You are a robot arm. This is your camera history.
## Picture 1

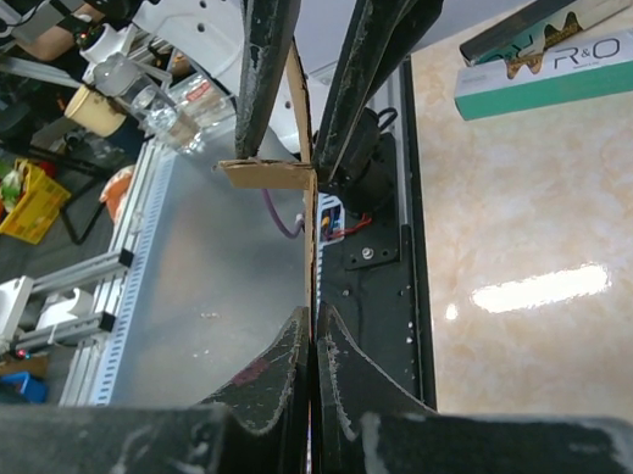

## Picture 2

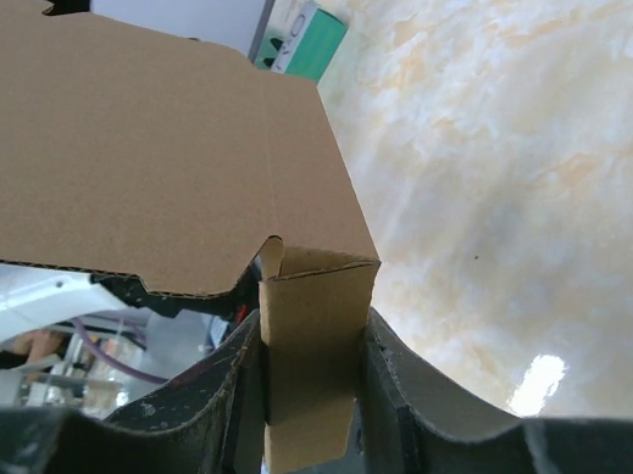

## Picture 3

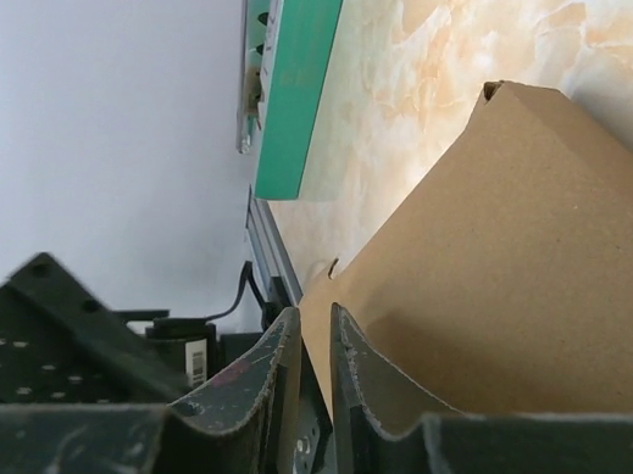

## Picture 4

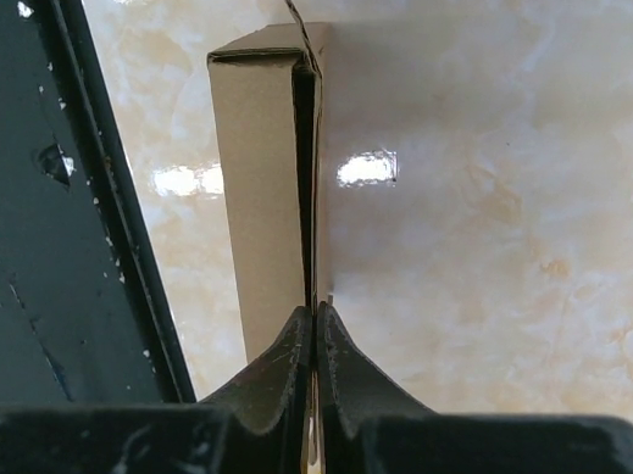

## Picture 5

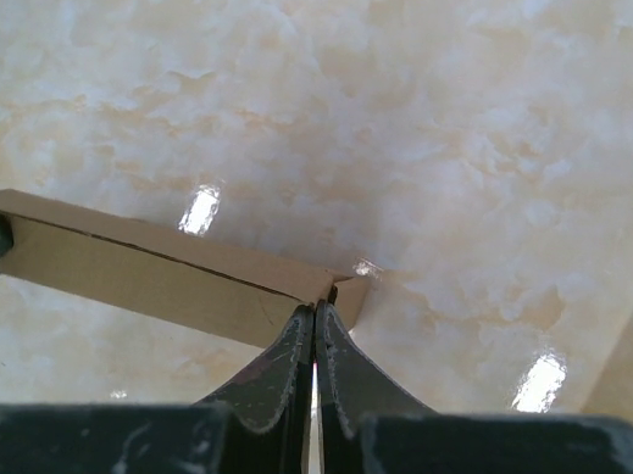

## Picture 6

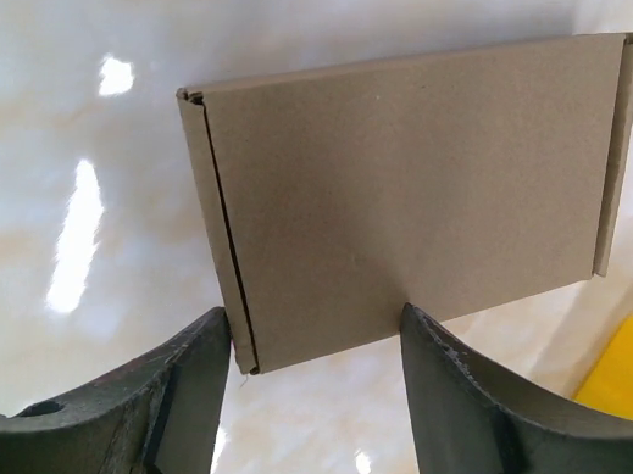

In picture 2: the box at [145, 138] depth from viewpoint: 5.2 inches
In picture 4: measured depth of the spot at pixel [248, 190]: 5.4 inches
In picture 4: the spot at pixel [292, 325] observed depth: 4.8 inches
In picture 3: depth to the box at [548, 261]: 3.9 inches
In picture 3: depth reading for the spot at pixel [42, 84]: 21.7 inches
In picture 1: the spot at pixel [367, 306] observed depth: 20.9 inches
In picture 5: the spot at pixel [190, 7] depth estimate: 10.6 inches
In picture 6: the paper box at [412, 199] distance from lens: 5.4 inches
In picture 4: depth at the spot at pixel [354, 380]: 3.5 inches
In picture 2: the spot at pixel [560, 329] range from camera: 9.0 inches
